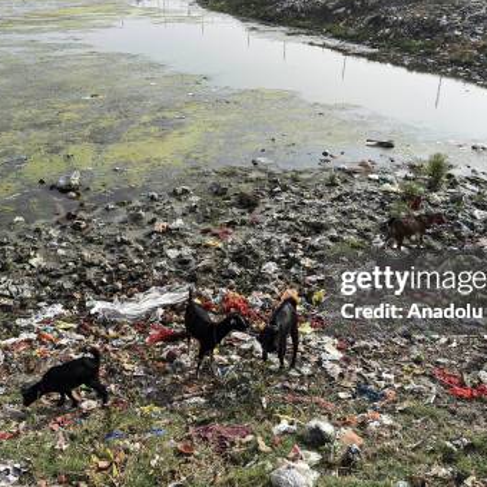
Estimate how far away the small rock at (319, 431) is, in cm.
434.0
